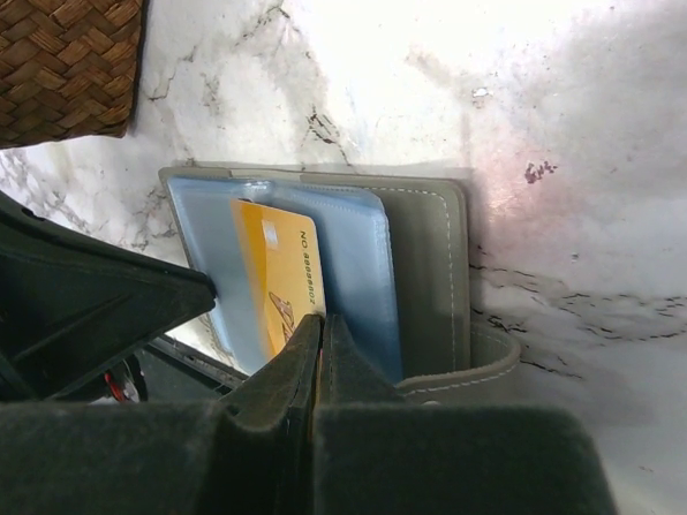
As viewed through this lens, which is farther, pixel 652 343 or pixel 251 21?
pixel 251 21

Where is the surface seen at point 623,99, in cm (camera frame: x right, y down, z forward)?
(5.4, -3.0, 8.6)

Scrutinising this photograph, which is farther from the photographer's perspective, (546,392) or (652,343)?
(546,392)

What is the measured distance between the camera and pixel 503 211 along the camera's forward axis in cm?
11.1

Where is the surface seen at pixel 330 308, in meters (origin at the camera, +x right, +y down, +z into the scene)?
(-0.004, 0.016, 0.143)

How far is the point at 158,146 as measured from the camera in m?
0.23

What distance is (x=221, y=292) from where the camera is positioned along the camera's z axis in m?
0.21

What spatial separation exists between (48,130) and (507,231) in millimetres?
204

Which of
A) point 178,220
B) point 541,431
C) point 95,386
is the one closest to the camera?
point 541,431

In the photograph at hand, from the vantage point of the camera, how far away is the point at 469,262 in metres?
0.12

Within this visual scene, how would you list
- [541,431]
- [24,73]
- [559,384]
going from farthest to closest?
[24,73], [559,384], [541,431]

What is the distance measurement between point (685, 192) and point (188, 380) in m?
0.32

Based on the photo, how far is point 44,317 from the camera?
17.9 centimetres

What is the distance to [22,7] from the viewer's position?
158 mm

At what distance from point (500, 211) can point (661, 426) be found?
0.202 feet

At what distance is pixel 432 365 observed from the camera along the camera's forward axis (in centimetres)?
13.7

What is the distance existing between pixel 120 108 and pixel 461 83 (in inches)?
6.99

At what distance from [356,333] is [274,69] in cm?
8.9

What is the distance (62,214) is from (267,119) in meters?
0.32

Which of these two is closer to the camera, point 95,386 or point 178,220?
point 178,220

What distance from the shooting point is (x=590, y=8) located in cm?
8.5

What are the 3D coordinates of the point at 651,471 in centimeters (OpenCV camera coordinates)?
(7.5, 5.2, 10.7)

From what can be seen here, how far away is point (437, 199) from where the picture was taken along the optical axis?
0.12 m
